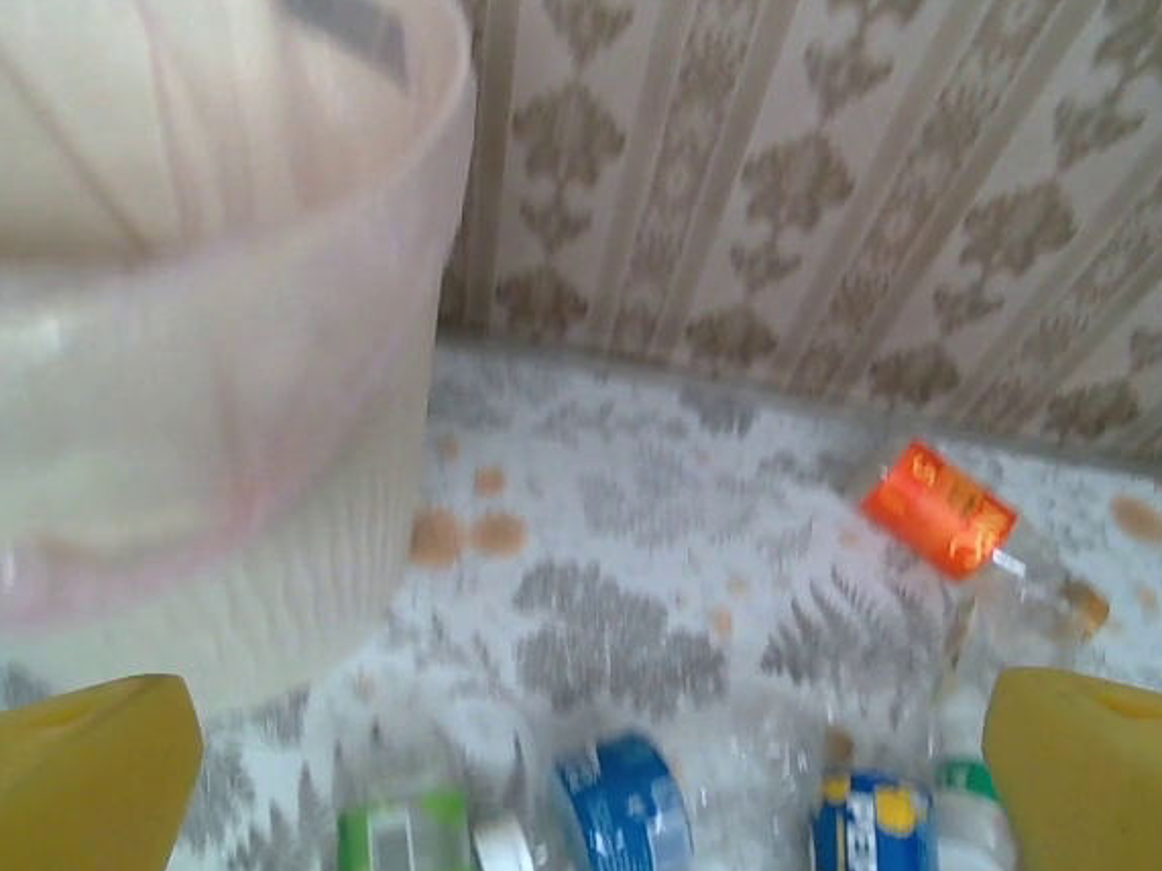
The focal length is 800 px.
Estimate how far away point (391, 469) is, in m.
0.314
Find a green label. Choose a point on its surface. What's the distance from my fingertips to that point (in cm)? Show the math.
Where the fingertips would meet: pixel (589, 708), depth ≈ 9.4 cm
Green label: pixel (401, 849), depth ≈ 31.9 cm
Ahead = object depth − fingertip depth = 31.9 − 9.4 = 22.5 cm
Right of the fingertips ≈ -7.2 cm
Down from the fingertips ≈ 14.0 cm
Straight-line distance = √(ahead² + right² + down²) = √(22.5² + (-7.2)² + 14.0²) = 27.5 cm
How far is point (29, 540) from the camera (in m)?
0.201
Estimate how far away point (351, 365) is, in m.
0.226
